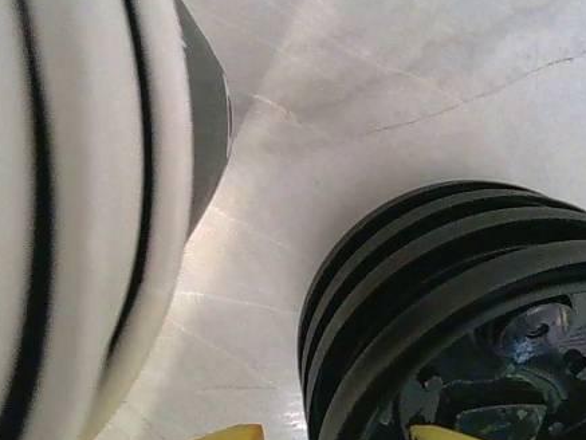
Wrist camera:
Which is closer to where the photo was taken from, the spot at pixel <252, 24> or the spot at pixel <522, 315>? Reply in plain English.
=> The spot at pixel <522, 315> is in front.
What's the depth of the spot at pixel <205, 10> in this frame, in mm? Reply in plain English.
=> Estimated at 145 mm.
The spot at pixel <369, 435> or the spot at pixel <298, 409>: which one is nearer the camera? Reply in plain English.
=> The spot at pixel <369, 435>.
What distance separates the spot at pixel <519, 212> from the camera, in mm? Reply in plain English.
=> 97 mm, roughly.
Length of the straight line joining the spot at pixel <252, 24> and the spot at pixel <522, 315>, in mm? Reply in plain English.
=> Approximately 101 mm.
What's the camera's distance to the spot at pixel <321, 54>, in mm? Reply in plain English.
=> Its depth is about 146 mm.
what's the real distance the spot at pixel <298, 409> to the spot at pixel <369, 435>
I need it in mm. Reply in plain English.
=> Roughly 84 mm.
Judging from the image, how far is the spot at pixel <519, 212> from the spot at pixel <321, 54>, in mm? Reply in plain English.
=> Just about 74 mm.
